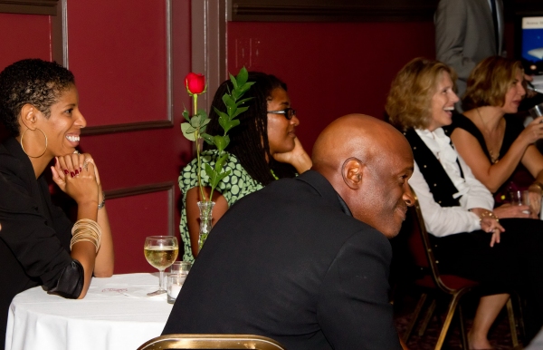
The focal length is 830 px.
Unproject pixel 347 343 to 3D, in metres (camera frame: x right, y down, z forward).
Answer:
(0.15, 0.33, 1.65)

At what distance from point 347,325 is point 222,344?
26 cm

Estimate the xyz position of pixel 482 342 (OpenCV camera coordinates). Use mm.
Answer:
(1037, 820, 4062)

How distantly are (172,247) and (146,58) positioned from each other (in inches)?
78.2

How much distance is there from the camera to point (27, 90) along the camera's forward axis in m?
2.80

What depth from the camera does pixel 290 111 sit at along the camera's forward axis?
336 centimetres

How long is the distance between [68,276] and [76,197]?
1.48 feet

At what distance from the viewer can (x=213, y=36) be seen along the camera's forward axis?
4.52 m

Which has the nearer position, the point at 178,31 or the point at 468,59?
the point at 178,31

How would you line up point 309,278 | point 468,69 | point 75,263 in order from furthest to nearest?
point 468,69, point 75,263, point 309,278

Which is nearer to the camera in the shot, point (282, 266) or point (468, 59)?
point (282, 266)

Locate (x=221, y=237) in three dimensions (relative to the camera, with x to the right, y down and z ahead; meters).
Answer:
(-0.11, 0.13, 1.79)

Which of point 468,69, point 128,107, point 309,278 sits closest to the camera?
point 309,278

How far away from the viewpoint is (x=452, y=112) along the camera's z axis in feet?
16.8

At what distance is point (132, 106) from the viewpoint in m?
4.21

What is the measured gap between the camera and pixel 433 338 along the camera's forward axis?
4.27 meters

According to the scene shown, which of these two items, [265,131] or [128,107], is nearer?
[265,131]

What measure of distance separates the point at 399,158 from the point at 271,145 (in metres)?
1.54

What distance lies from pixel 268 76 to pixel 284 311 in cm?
189

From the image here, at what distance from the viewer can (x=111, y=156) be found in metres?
4.10

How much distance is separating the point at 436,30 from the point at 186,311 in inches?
166

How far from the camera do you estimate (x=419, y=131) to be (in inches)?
163

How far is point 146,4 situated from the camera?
423 cm
